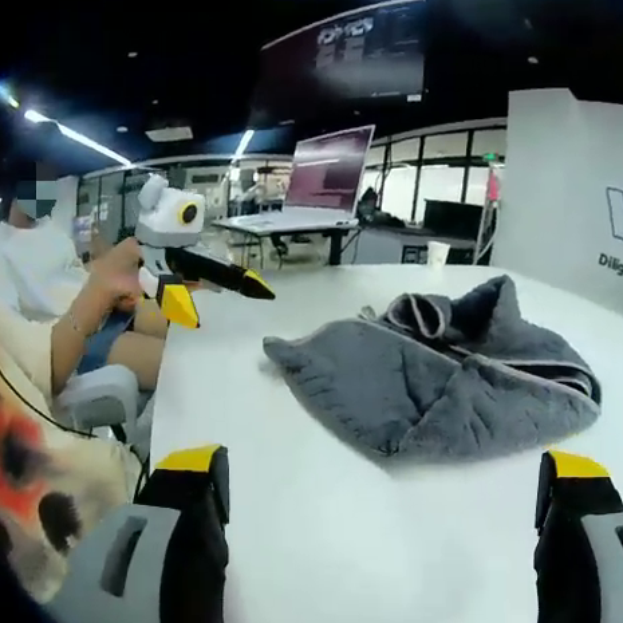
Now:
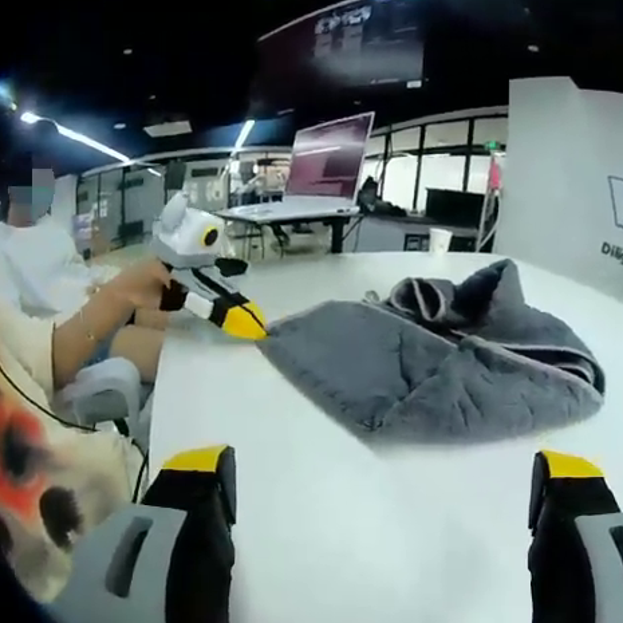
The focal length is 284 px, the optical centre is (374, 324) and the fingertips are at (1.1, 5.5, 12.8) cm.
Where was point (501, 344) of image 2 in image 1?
[503, 361]
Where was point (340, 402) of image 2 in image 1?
[354, 429]
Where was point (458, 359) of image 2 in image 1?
[463, 377]
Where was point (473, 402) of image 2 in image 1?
[483, 422]
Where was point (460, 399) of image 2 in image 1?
[470, 420]
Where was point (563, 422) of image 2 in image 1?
[565, 434]
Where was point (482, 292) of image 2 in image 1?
[480, 310]
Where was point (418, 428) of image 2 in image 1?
[433, 451]
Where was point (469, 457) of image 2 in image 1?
[478, 475]
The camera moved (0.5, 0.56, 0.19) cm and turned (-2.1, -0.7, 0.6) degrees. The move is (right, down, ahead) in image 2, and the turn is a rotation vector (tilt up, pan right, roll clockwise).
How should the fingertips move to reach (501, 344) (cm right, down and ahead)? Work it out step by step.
Match in image 1: (503, 361)
Lens distortion: small
Corrected for the turn = (503, 361) rotated by (2.1, 0.7, -0.6) degrees = (507, 349)
Disparity in x = 507 - 501 = 6 px, too small to triangulate
Depth ≈ 27.0 cm
Right of the camera ≈ 13.1 cm
Down from the camera ≈ 2.1 cm
Offset = (right, down, depth) - fingertips = (13.1, 2.1, 27.0) - (1.1, 5.5, 12.8) = (12.0, -3.4, 14.2) cm
Between the fingers? no
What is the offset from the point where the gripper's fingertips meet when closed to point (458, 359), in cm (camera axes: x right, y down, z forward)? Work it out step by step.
Match in image 1: (463, 377)
Lens distortion: small
Corrected for the turn = (463, 377) rotated by (2.1, 0.7, -0.6) degrees = (467, 366)
Disparity in x = 467 - 458 = 9 px, too small to triangulate
Depth ≈ 24.2 cm
Right of the camera ≈ 7.5 cm
Down from the camera ≈ 3.1 cm
Offset = (right, down, depth) - fingertips = (7.5, 3.1, 24.2) - (1.1, 5.5, 12.8) = (6.4, -2.4, 11.4) cm
Between the fingers? no
